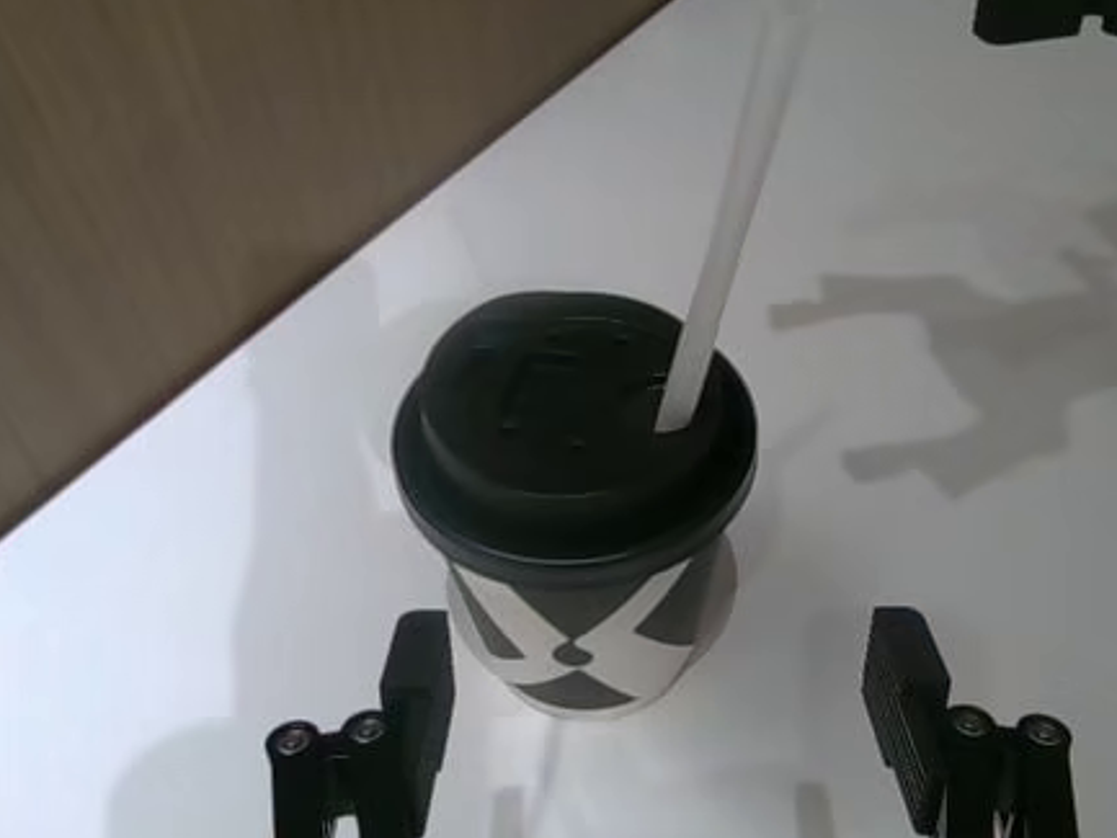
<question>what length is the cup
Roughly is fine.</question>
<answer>Judging from the image, the cup is about 12 centimeters long.</answer>
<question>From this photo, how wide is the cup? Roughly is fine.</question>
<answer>The cup measures 8 centimeters across.</answer>
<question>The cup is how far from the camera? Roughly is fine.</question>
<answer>As far as I can tell, the cup is 23 centimeters from the camera.</answer>
